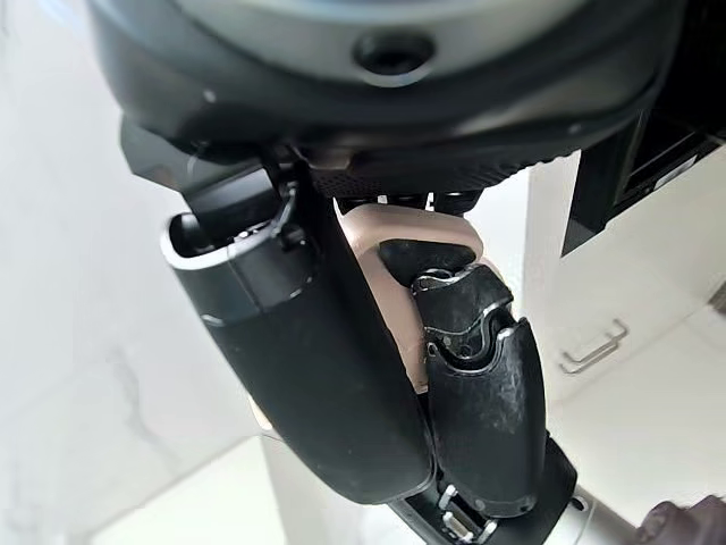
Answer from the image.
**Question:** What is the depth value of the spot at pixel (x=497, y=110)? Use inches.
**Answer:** 1.9 inches

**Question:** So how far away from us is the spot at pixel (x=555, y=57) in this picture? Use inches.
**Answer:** 1.7 inches

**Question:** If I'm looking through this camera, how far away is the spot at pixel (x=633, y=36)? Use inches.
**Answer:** 1.7 inches

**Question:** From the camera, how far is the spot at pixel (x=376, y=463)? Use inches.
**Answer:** 3.1 inches

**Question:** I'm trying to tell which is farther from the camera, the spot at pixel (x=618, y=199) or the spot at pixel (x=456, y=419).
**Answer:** the spot at pixel (x=618, y=199)

